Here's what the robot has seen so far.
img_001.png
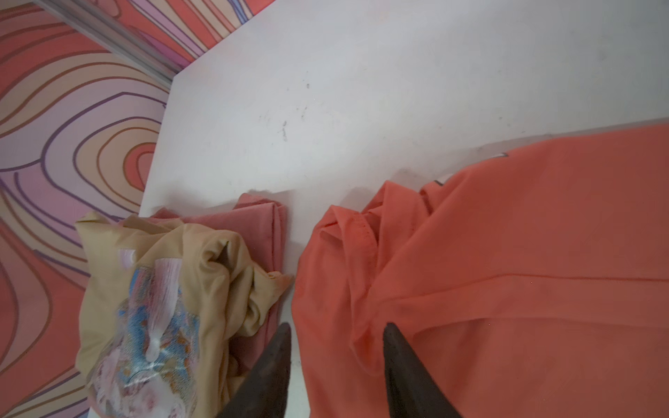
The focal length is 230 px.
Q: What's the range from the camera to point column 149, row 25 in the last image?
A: It's roughly 0.406 metres from the lens.
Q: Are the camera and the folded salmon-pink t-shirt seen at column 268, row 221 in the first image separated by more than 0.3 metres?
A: No.
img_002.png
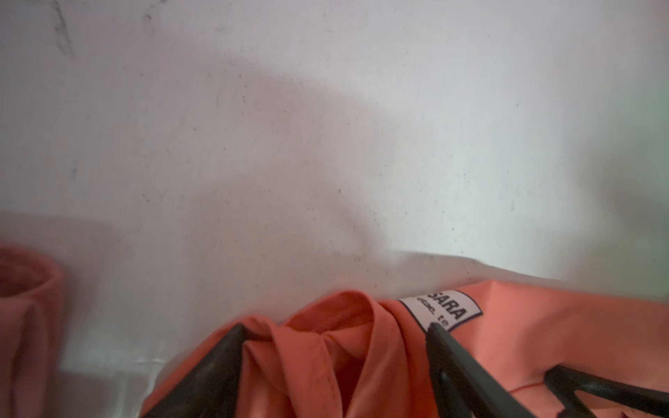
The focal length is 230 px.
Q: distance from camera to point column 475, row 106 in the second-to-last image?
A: 0.152 metres, roughly.
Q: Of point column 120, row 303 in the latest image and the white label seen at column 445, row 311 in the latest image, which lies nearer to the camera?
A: Point column 120, row 303 in the latest image is closest.
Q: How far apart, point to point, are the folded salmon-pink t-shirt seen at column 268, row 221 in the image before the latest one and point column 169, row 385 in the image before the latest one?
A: Just about 0.132 metres.
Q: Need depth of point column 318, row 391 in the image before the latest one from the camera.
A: About 0.138 metres.
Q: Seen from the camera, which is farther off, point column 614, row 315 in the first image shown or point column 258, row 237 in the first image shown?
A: Point column 258, row 237 in the first image shown lies farther out.
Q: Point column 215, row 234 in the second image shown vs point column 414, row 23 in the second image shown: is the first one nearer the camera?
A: Yes.
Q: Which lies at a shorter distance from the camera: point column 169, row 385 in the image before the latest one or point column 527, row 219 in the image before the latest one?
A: Looks like point column 527, row 219 in the image before the latest one.
